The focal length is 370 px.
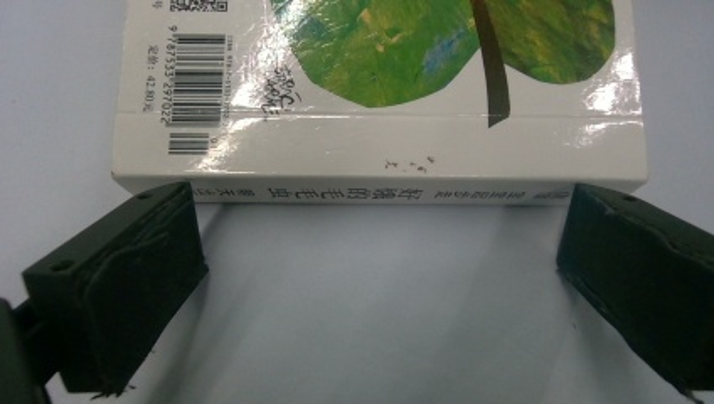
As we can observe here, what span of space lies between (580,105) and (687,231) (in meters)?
0.039

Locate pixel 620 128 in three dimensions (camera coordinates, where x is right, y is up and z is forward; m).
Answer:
(0.066, 0.018, 0.090)

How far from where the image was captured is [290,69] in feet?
0.276

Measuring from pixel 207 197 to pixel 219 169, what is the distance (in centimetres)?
1.3

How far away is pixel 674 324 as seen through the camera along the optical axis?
5.9cm

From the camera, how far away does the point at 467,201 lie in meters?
0.097

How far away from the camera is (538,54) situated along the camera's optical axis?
0.280ft

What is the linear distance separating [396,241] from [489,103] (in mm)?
41

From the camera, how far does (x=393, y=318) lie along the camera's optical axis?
0.286ft

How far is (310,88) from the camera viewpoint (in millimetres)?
83

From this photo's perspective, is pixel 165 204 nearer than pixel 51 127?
Yes

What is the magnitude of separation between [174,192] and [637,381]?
0.111m

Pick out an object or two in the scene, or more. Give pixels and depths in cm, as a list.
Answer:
- book [379,101]: 8.3 cm

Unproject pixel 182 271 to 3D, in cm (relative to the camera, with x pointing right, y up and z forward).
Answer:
(-3.6, -1.5, 7.5)

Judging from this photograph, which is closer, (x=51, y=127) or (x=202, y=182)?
(x=202, y=182)

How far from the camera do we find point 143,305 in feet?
0.212

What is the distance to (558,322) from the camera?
0.087 meters

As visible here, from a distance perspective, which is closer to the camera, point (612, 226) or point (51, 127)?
point (612, 226)
